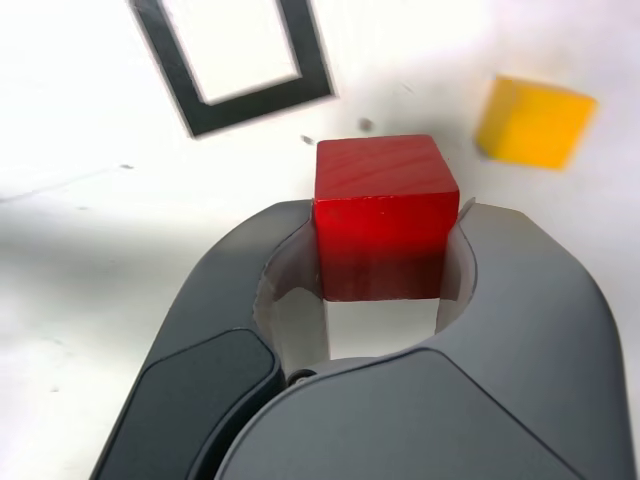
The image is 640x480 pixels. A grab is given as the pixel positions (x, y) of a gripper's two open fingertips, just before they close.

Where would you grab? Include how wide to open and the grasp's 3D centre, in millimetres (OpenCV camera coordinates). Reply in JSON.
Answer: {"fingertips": [[494, 160], [539, 63]], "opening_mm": 58, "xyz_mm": [118, -74, 230]}

